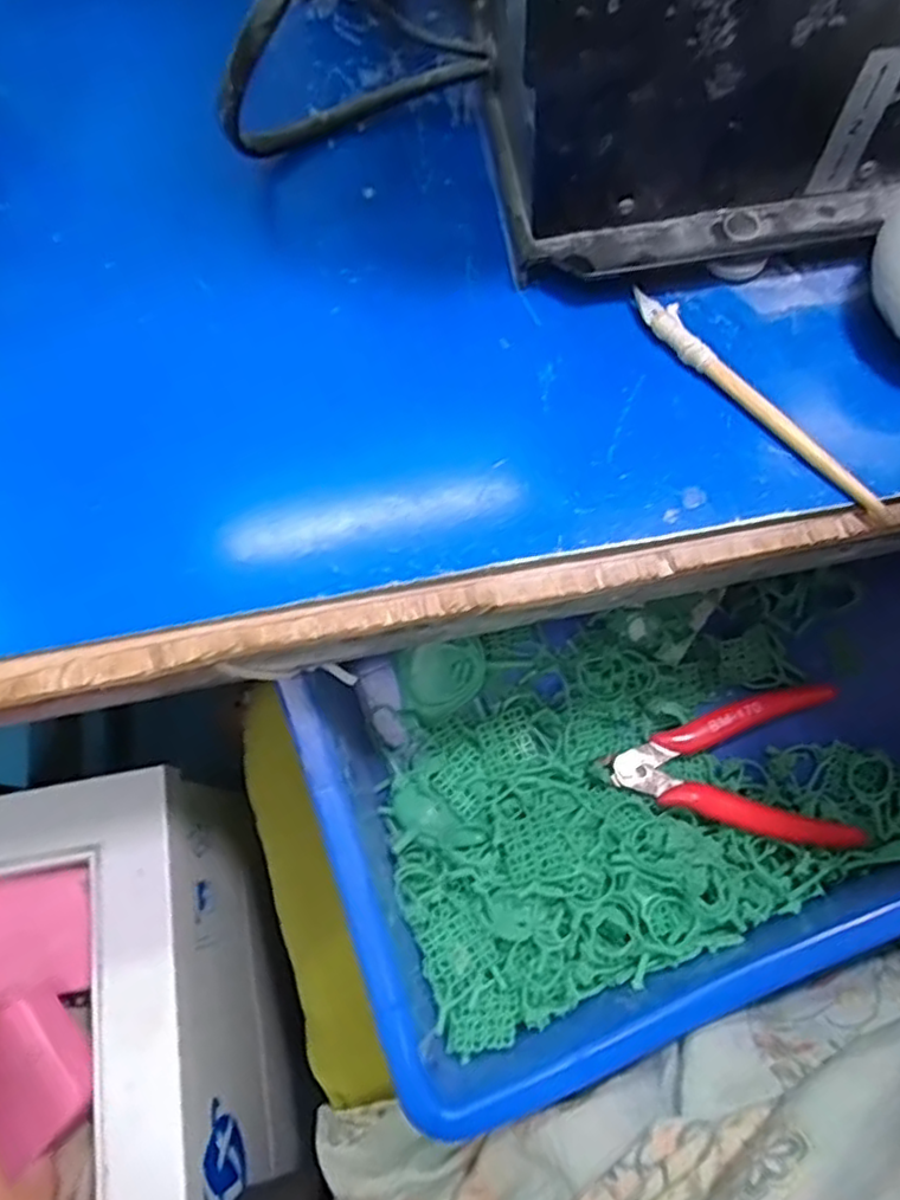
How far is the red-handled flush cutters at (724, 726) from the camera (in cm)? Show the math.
Edge pixels: (610, 763), (867, 842)
Physical span parallel to the image plane ≈ 12.7 cm
Span in pixels = √((867 − 610)² + (842 − 763)²) = 269 px
Focal length ≈ 760 px
Depth = focal length × physical span / span in pixels = 760 × 12.7 / 269 = 35.9 cm
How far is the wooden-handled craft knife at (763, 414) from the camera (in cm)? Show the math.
Edge pixels: (633, 292), (871, 516)
Physical span parallel to the image plane ≈ 11.1 cm
Span in pixels = √((871 − 633)² + (516 − 292)²) = 327 px
Depth = focal length × physical span / span in pixels = 760 × 11.1 / 327 = 25.8 cm
